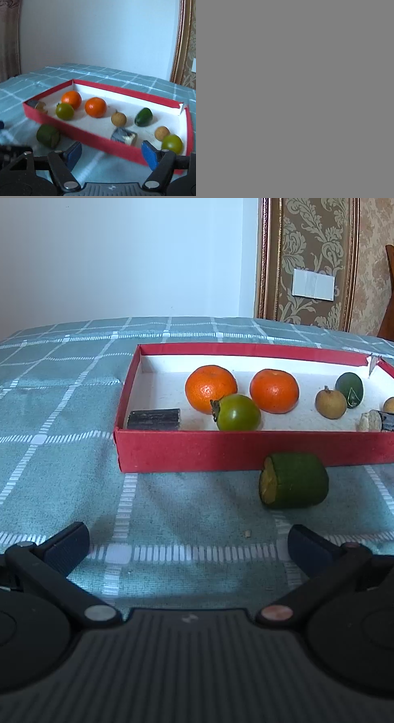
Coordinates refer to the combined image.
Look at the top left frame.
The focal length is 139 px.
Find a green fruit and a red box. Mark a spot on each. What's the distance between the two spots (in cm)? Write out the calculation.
Green fruit: pixel (143, 117), depth ≈ 25.2 cm
Red box: pixel (83, 134), depth ≈ 18.8 cm
Difference in the image plane ≈ 10.1 cm
Depth difference = 25.2 - 18.8 = 6.4 cm
Distance = √(difference in the image plane² + depth difference²) = √(10.1² + 6.4²) = 12.0 cm
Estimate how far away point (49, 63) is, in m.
0.959
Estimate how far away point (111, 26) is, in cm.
77.1
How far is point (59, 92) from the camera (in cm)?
34.1
